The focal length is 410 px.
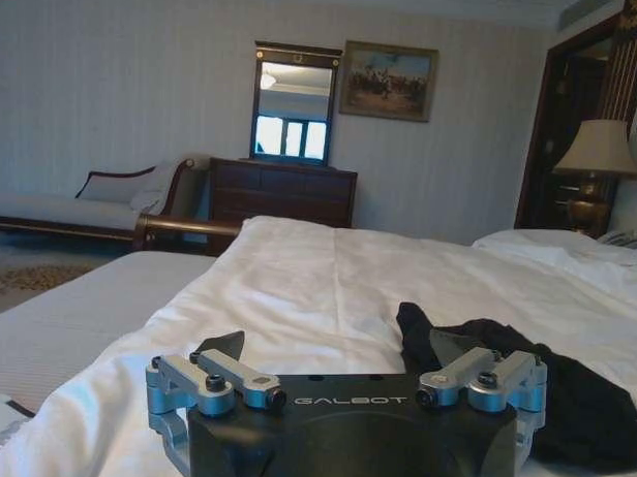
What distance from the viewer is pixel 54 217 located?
9.964 feet

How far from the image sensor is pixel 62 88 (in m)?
3.572

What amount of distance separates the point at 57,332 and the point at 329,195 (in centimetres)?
251.8

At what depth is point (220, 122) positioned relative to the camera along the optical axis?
3621 millimetres

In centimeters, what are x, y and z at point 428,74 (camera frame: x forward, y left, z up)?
(356.4, -95.8, 143.0)

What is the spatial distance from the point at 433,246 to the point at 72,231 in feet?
9.013

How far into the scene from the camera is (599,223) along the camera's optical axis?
245.3 centimetres

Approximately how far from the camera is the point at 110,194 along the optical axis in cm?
360.9

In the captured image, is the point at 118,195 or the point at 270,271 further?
the point at 118,195

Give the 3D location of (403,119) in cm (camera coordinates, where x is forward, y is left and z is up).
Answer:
(362.6, -75.3, 106.0)

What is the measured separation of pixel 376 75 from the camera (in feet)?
11.669

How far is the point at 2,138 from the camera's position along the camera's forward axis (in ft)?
11.966

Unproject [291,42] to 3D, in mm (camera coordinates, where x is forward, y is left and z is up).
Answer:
(3518, 238, 1689)

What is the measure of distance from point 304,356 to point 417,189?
134.41 inches

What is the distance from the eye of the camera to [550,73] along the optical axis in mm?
3431

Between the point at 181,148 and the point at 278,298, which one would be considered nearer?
the point at 278,298

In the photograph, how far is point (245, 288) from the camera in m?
0.745

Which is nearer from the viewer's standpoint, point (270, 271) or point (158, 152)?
point (270, 271)

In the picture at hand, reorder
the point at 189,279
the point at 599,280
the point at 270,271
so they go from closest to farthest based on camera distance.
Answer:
the point at 270,271 → the point at 599,280 → the point at 189,279

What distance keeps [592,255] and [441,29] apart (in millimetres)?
2933

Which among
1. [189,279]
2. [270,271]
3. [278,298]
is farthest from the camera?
[189,279]

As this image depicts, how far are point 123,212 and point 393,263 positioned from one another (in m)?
2.613

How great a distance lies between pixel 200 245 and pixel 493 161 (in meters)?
2.779
